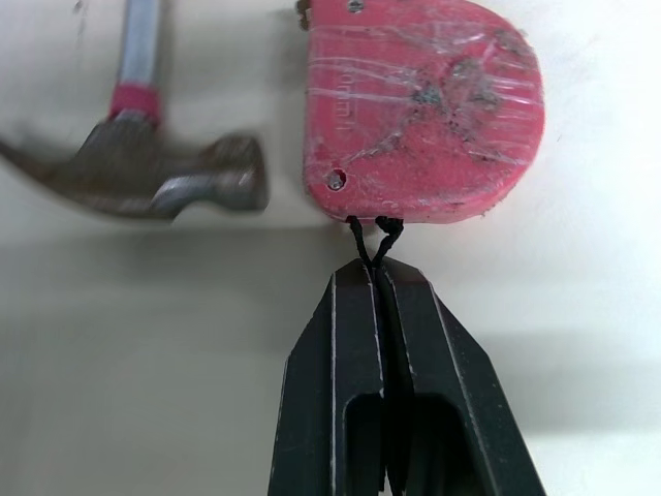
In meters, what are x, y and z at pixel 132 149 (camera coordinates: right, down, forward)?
(-0.051, -0.026, 0.103)

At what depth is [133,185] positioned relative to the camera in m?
0.100

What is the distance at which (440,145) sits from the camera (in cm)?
8.5

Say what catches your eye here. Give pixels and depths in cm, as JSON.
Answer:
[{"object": "red plastic tape measure", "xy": [417, 115], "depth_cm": 8.6}]

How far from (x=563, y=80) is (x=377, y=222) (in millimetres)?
70

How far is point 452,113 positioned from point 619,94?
0.191ft

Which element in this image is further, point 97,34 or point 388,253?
point 97,34

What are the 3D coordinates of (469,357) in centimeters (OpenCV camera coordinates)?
(2.1, 1.7, 6.3)

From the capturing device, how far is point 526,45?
8.9 centimetres

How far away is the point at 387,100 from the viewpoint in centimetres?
8.7

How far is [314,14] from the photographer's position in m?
0.091

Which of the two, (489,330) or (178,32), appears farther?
(178,32)

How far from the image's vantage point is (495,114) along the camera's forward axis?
0.087 meters

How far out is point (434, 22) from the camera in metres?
0.089

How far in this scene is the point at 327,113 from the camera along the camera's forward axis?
87mm

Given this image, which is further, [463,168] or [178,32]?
[178,32]

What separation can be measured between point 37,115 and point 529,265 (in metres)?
0.145
